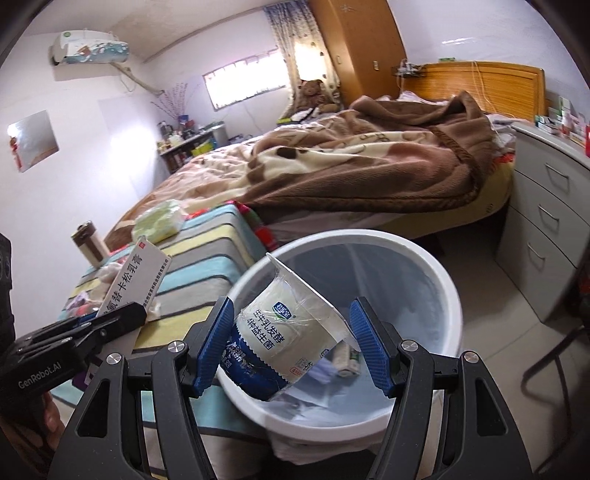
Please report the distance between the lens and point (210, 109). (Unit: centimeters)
229.4 cm
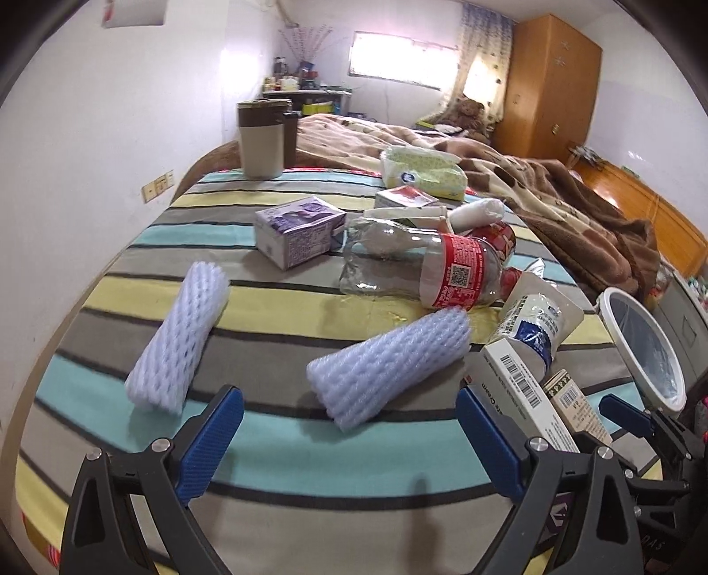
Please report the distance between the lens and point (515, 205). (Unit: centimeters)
62.5 cm
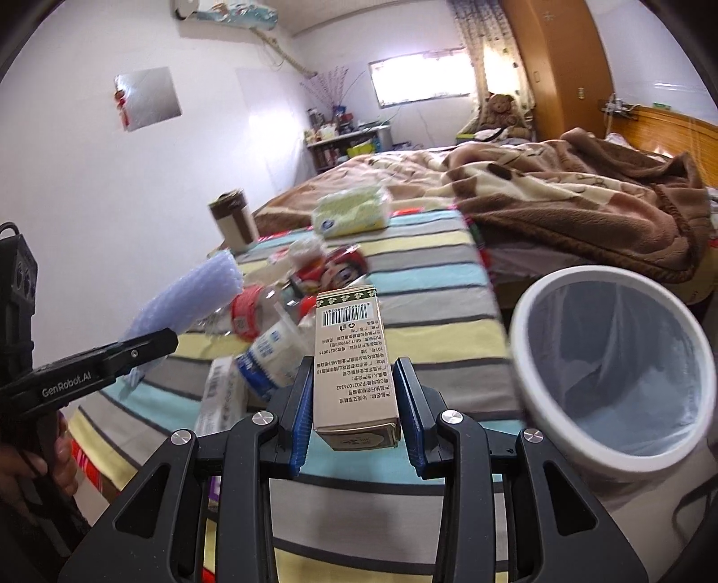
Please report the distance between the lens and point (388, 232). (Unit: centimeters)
45.0 cm
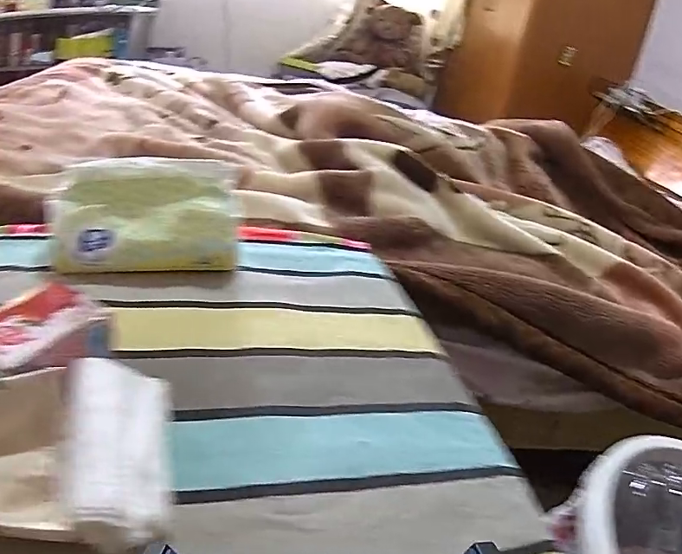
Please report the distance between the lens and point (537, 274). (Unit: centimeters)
70.1 cm
